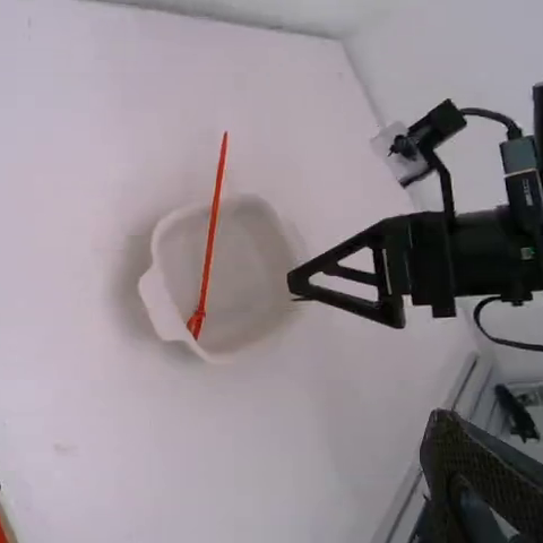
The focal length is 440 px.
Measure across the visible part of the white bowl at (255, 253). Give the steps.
Actual span ≈ 14.8 cm
Opposite edges: (177, 210), (262, 337)
Span in pixels = √((262 − 177)² + (337 − 210)²) = 153 px
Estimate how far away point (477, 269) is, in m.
0.28
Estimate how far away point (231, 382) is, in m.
0.43
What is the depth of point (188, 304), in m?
0.42
